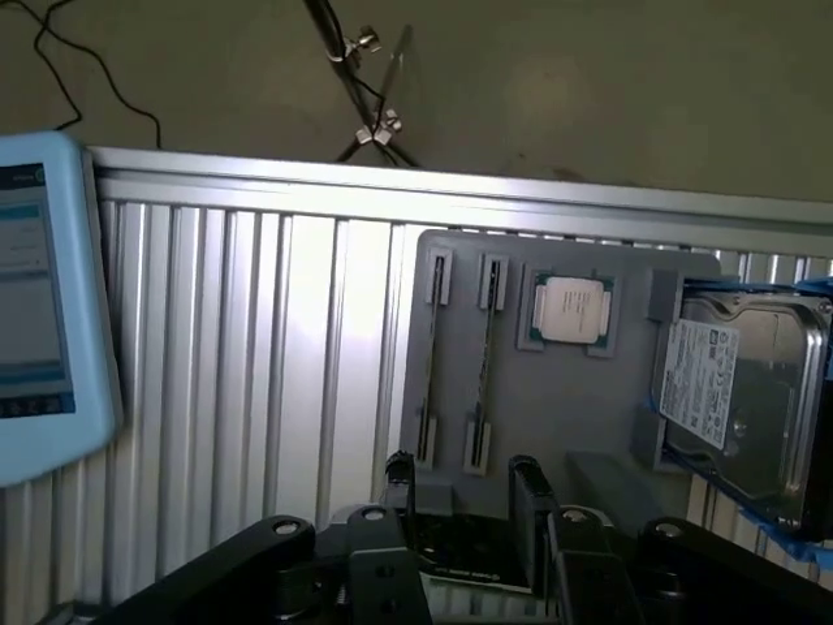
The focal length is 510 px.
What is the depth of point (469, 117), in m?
1.19
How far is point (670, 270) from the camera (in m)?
0.34
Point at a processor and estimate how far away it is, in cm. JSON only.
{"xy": [570, 310], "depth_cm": 33.4}
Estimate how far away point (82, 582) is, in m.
0.38
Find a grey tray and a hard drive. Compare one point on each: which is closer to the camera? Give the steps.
Grey tray: at (612, 417), depth ~ 35.3 cm
Hard drive: at (729, 391), depth ~ 25.4 cm
Compare the depths: 25.4 < 35.3
Closer: hard drive
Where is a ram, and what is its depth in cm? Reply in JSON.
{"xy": [484, 358], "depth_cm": 34.6}
